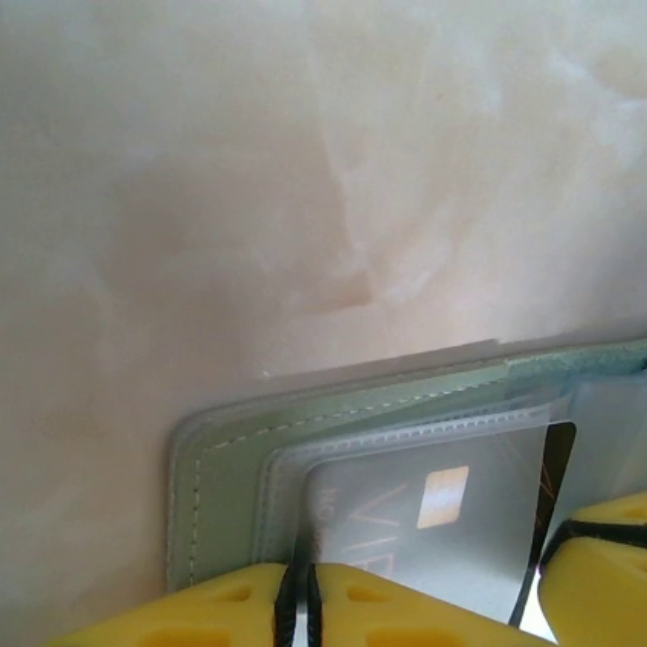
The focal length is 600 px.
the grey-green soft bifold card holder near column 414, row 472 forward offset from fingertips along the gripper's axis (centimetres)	1
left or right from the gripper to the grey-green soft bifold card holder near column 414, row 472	right
